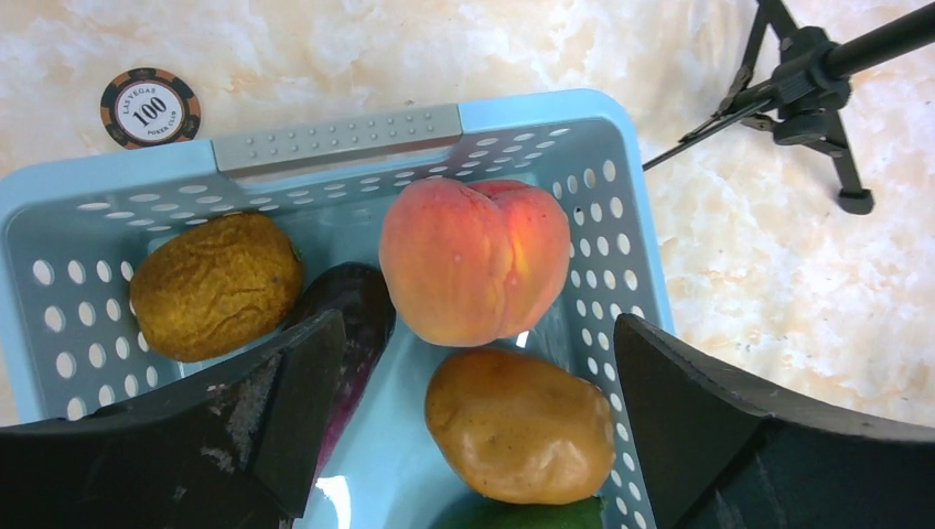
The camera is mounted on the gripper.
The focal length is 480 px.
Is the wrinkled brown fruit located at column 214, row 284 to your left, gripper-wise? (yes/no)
yes
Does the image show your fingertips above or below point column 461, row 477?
above
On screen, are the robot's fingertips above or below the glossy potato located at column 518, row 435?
above
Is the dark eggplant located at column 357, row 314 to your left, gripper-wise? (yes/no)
yes
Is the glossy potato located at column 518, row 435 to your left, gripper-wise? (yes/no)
no
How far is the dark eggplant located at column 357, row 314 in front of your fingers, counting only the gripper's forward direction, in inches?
~1.2 in
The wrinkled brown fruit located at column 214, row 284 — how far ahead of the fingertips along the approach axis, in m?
~0.029 m
